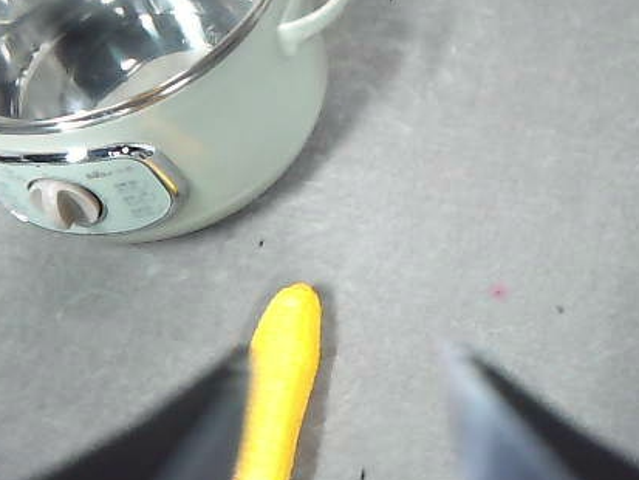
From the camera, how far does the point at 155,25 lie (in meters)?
0.525

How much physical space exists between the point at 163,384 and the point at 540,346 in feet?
0.747

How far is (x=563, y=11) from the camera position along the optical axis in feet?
1.698

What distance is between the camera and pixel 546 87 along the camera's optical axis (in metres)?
0.487

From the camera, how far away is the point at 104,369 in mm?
447

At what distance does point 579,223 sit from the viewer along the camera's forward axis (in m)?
0.432

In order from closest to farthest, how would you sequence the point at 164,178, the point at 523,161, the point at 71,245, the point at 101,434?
the point at 164,178, the point at 101,434, the point at 523,161, the point at 71,245

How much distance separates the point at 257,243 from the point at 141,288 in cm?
8.1

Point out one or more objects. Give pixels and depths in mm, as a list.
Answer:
- corn (276, 394): 379 mm
- pot (211, 150): 403 mm

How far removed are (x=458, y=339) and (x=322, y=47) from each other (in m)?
0.216

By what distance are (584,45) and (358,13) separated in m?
0.177

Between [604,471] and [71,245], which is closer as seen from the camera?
[604,471]

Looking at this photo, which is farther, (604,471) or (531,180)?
(531,180)

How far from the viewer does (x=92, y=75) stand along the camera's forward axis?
1.735 feet

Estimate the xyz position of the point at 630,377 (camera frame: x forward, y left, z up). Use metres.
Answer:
(0.382, -0.173, -0.077)

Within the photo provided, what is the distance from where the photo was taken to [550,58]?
499mm

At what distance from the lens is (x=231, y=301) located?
1.487 ft

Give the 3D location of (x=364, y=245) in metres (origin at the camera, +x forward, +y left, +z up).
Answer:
(0.454, -0.029, -0.004)
